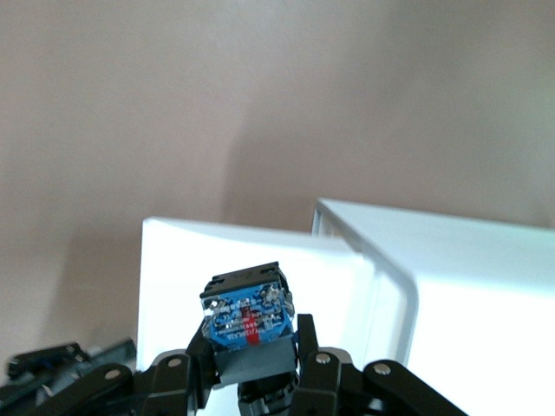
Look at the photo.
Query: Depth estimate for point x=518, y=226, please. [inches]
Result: 18.1 inches.
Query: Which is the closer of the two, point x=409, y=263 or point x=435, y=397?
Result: Point x=435, y=397.
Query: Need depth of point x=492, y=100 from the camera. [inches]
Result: 16.8 inches.
